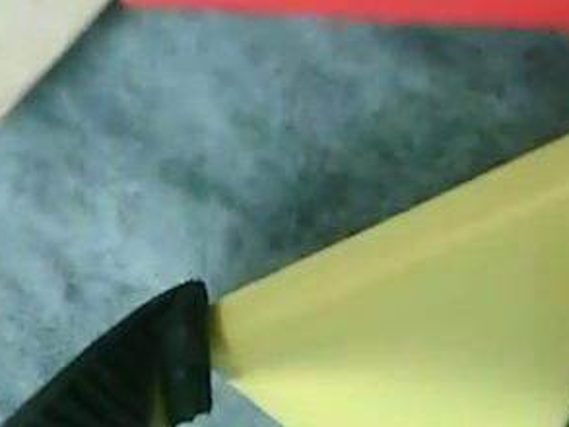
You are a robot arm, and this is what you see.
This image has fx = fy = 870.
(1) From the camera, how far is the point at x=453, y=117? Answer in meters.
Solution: 0.102 m
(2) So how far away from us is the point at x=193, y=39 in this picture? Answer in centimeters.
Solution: 10.2 cm
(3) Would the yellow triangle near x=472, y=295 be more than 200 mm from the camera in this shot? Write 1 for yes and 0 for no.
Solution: 0
